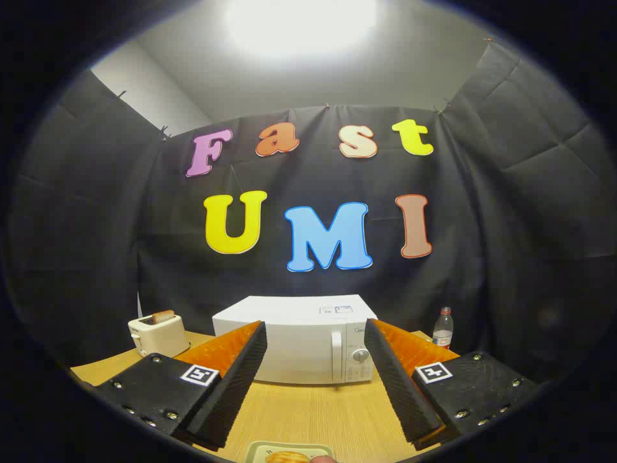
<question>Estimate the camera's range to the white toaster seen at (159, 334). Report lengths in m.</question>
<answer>0.455 meters</answer>
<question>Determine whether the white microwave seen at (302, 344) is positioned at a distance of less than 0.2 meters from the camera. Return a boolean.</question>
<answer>False</answer>
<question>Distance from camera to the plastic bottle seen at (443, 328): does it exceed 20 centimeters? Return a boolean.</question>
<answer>True</answer>
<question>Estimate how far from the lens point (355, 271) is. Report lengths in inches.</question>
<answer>32.0 inches</answer>
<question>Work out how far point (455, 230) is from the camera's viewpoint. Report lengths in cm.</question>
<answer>74.9 centimeters</answer>
